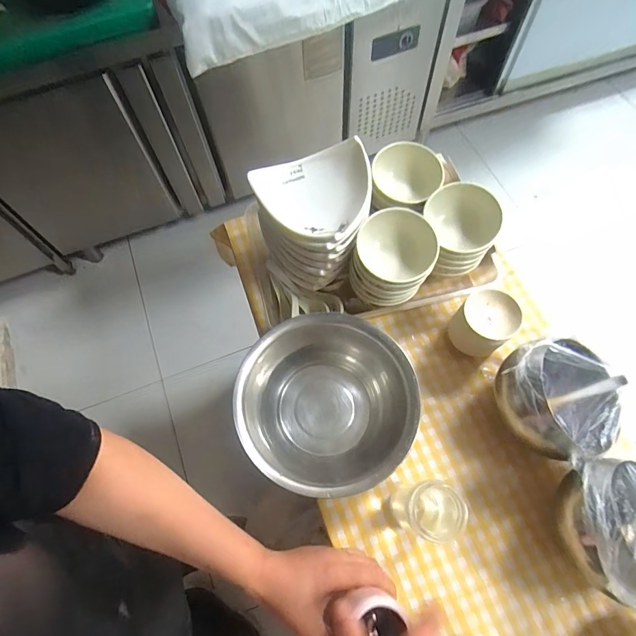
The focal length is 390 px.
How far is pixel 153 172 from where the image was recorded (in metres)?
1.322

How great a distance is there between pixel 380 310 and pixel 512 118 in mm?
1658

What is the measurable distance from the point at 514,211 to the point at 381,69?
0.792m

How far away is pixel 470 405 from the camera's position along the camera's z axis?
658 mm

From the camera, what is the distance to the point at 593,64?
1.761 m

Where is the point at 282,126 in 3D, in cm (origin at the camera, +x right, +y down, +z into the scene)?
(-13.4, -69.8, 146.6)

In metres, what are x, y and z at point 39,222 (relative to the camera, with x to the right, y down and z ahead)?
(-0.995, -0.337, 1.381)

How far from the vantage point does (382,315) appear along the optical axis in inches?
28.70

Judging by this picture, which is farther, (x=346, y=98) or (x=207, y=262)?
(x=207, y=262)

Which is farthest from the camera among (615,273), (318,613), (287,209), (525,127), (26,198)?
(525,127)

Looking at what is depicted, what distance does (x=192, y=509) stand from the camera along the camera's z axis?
0.382 metres

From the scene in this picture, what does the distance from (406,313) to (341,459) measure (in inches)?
11.46

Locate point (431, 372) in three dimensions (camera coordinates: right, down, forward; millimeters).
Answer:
(199, 97, 693)

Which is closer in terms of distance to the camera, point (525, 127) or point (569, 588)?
point (569, 588)

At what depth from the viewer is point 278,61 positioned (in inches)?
47.54

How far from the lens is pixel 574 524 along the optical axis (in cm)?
52.4

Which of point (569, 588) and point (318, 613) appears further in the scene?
point (569, 588)

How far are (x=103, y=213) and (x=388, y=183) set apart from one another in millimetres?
1102

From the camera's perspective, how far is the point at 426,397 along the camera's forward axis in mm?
680

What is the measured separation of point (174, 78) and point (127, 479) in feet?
3.852

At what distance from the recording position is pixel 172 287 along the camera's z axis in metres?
1.703

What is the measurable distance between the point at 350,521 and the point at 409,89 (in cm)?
147.4

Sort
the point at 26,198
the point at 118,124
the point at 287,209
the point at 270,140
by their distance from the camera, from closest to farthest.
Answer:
the point at 287,209 → the point at 118,124 → the point at 26,198 → the point at 270,140
